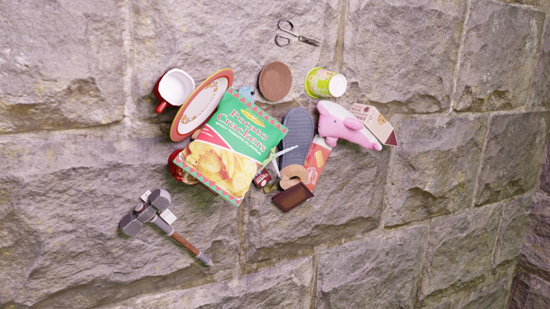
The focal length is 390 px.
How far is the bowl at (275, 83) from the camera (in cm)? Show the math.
Edges: (275, 60), (275, 101)
Physical span ≈ 12.0 cm
Apparent span = 101 − 60 = 41 px
Distance from the camera = focal length × physical span / apparent span = 390 × 12.0 / 41 = 114.1 cm
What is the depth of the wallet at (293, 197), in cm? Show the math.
Edges: (276, 205), (307, 187)
Physical span ≈ 11.7 cm
Apparent span = √((307 − 276)² + (205 − 187)²) = 36 px
Distance from the camera = focal length × physical span / apparent span = 390 × 11.7 / 36 = 126.8 cm
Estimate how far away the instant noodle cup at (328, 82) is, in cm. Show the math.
Edges: (304, 82), (347, 82)
Physical span ≈ 13.3 cm
Apparent span = 347 − 304 = 43 px
Distance from the camera = focal length × physical span / apparent span = 390 × 13.3 / 43 = 120.6 cm
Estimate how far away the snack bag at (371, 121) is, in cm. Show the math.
Edges: (355, 102), (397, 145)
Physical span ≈ 21.4 cm
Apparent span = √((397 − 355)² + (145 − 102)²) = 60 px
Distance from the camera = focal length × physical span / apparent span = 390 × 21.4 / 60 = 139.1 cm
